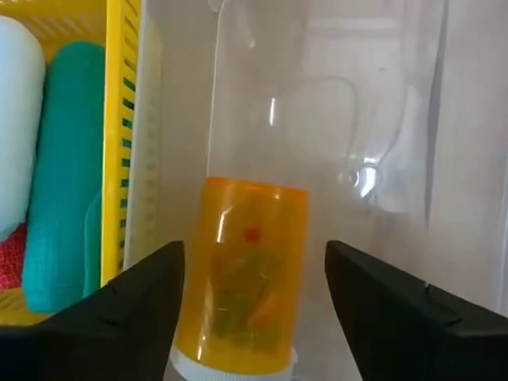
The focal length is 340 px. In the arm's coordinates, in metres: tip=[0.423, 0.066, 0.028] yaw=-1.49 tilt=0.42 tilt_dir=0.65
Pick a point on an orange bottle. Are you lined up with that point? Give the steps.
Orange bottle: pixel (229, 328)
Going straight down, the gripper lands at: (272, 237)
Error right in the picture ≈ -0.004 m
Error up in the picture ≈ -0.018 m
Picture right, in the arm's axes = (cos(yaw), sin(yaw)) = (cos(-1.49), sin(-1.49)) = (0.081, -0.997)
Picture up, in the arm's axes = (-sin(yaw), cos(yaw)) = (0.997, 0.081)
Move = error right × picture right + error up × picture up = -0.004 × (0.081, -0.997) + (-0.018) × (0.997, 0.081) = (-0.018, 0.003) m
Goal = tip + move = (0.423, 0.066) + (-0.018, 0.003) = (0.405, 0.069) m
Length of the move = √((-0.018)² + 0.003²) = 0.018 m
Lined up (within 0.02 m)? 0.018 < 0.02, so yes
